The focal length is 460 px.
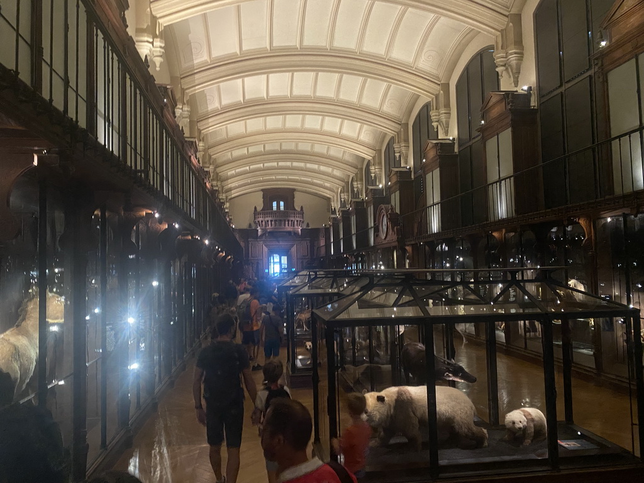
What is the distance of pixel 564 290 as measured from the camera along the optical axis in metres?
4.12

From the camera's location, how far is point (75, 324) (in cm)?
389

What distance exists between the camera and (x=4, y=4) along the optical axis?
3.03 metres

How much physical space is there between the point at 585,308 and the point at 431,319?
1306mm

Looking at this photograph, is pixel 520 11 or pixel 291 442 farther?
pixel 520 11

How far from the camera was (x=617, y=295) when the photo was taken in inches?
275

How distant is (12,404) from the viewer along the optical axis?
2068mm

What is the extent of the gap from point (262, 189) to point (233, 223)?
12.1ft

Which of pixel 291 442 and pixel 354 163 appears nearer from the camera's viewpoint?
pixel 291 442

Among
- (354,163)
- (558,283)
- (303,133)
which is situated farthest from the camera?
(354,163)

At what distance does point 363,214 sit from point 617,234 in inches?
740

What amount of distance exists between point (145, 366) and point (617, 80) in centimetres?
844

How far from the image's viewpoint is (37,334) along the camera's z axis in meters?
3.27

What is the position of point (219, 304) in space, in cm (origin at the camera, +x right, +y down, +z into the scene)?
(-244, 151, 1106)

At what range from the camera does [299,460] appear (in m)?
1.81

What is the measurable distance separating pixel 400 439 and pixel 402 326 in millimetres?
2943

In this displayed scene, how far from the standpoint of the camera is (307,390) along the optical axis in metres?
7.42

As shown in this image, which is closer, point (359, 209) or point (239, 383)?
point (239, 383)

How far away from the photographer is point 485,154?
12102 mm

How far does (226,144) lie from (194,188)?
12.8 metres

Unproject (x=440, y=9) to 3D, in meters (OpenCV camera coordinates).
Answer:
(3.09, -6.05, 12.10)

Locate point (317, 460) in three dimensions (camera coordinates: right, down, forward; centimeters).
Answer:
(-2, 85, 179)

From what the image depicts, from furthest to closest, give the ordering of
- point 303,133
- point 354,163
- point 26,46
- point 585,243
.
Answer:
1. point 354,163
2. point 303,133
3. point 585,243
4. point 26,46
